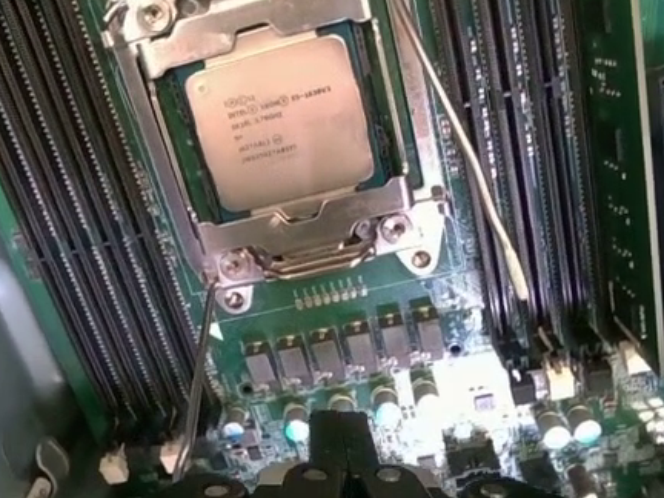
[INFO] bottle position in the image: No bottle visible
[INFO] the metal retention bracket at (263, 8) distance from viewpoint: 14.5cm
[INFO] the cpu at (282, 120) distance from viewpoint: 15.4cm
